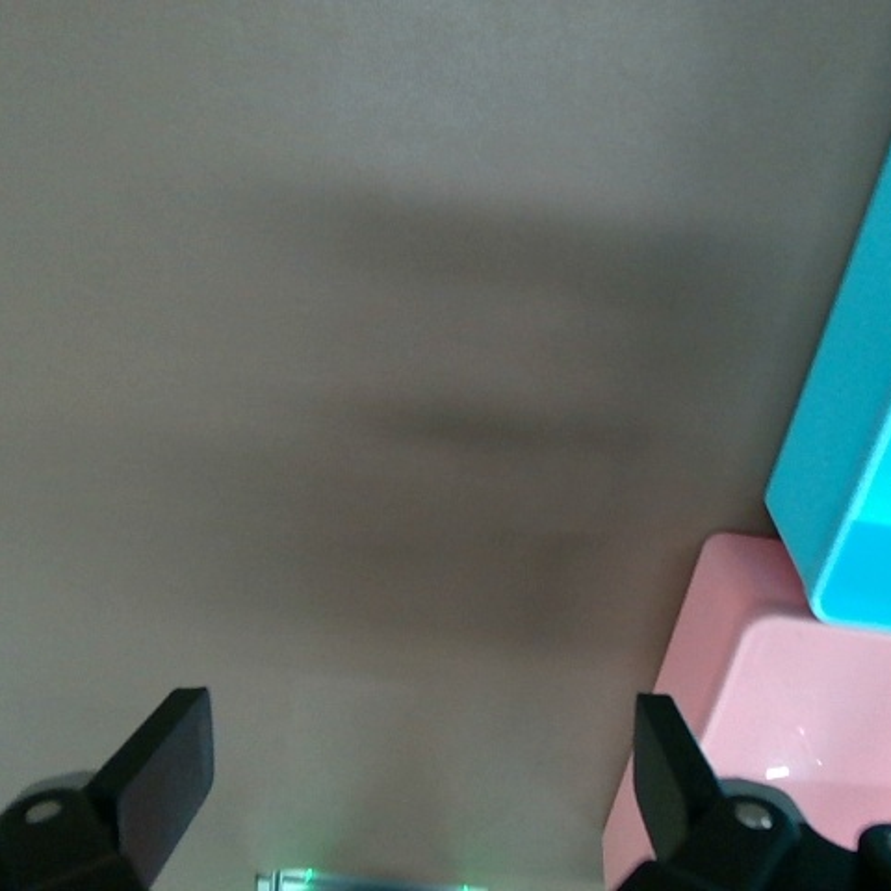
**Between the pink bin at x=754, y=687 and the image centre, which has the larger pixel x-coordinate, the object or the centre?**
The object.

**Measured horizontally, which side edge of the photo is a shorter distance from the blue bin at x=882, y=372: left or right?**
Right.

